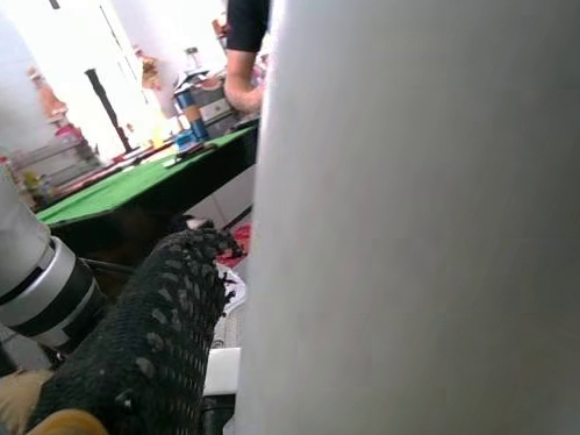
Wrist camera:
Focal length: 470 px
What is the distance between the camera and the leg at (450, 233) in m? Answer in a sentence.
Judging by eye, the leg at (450, 233) is 0.041m from the camera.
What is the distance between the camera and the surface at (78, 287) in m? Answer in a sentence.
Judging by eye, the surface at (78, 287) is 0.360m from the camera.
What is the distance between the camera and the surface at (412, 319) in m? Answer in a sentence.
Judging by eye, the surface at (412, 319) is 0.046m from the camera.
What is the distance between the camera and the surface at (123, 329) in m? Answer in a sentence.
Judging by eye, the surface at (123, 329) is 0.068m from the camera.
What is the distance between the camera and the surface at (561, 30) in m? Answer in a sentence.
Judging by eye, the surface at (561, 30) is 0.035m from the camera.
What is the distance between the camera and the surface at (538, 83) in m? Answer in a sentence.
Judging by eye, the surface at (538, 83) is 0.036m from the camera.
